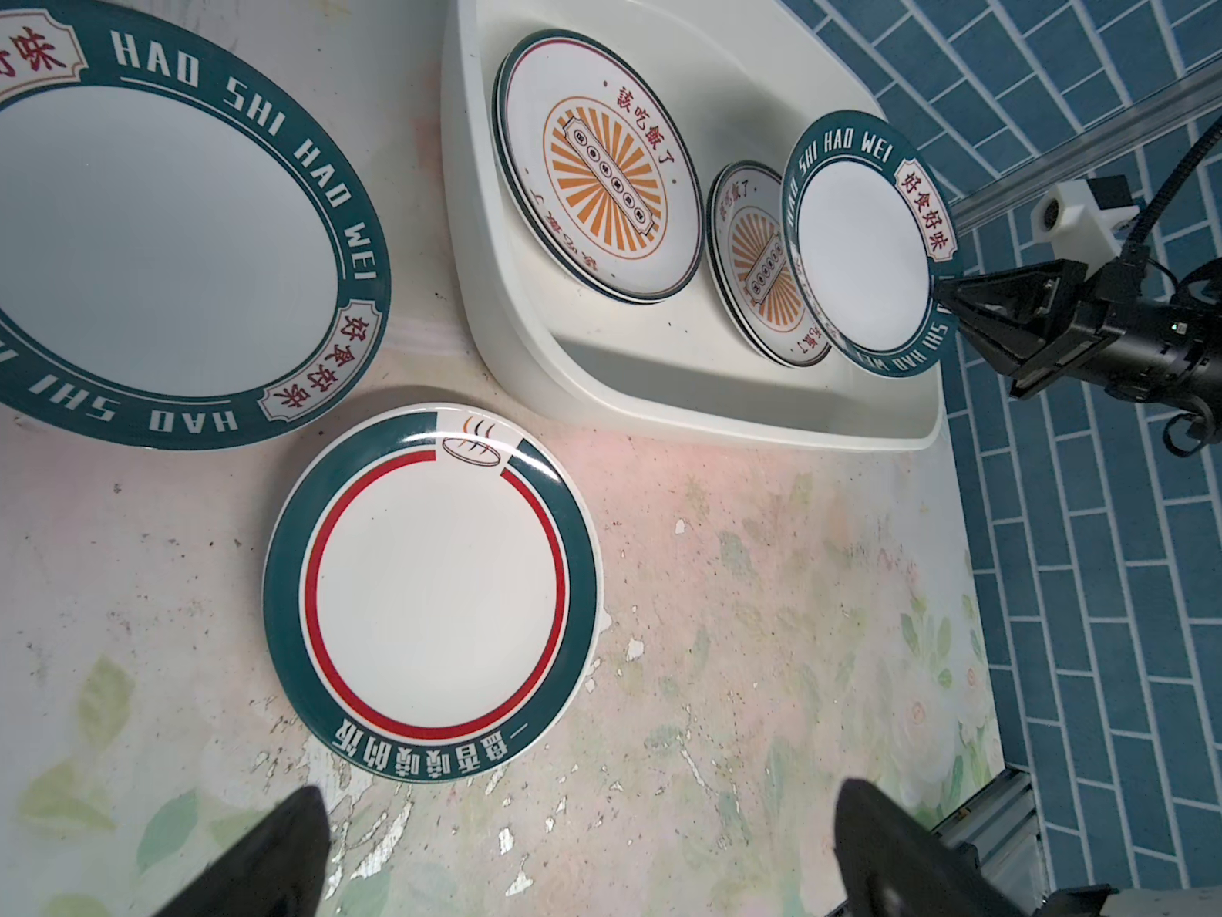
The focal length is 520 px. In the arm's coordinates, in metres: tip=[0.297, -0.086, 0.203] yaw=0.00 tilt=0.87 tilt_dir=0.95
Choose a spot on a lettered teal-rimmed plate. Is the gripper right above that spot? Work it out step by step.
Lettered teal-rimmed plate: pixel (869, 226)
Going straight down, the gripper lands at: (347, 695)
Offset right in the picture ≈ 0.308 m
Offset up in the picture ≈ 0.295 m
Picture right, in the arm's axes = (cos(yaw), sin(yaw)) = (cos(0.00), sin(0.00)) = (1.000, 0.000)
Picture up, in the arm's axes = (-sin(yaw), cos(yaw)) = (0.000, 1.000)
Move = offset right * picture right + offset up * picture up = 0.308 * (1.000, 0.000) + 0.295 * (0.000, 1.000) = (0.308, 0.295) m
Target = tip + move = (0.297, -0.086) + (0.308, 0.295) = (0.605, 0.209) m
Distance to move = sqrt(0.308^2 + 0.295^2) = 0.426 m
Lined up (within 0.02 m)? 0.426 >= 0.02, so no
